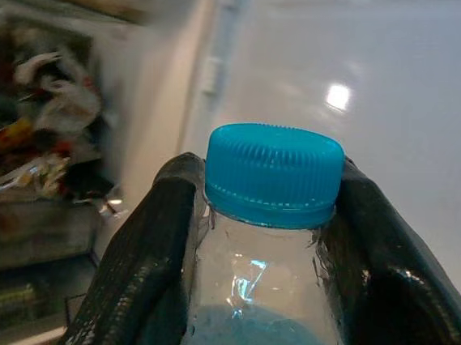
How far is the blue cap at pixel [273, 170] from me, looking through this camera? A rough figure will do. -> Roughly 6cm.
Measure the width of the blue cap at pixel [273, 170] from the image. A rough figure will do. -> Best guess: 3cm.
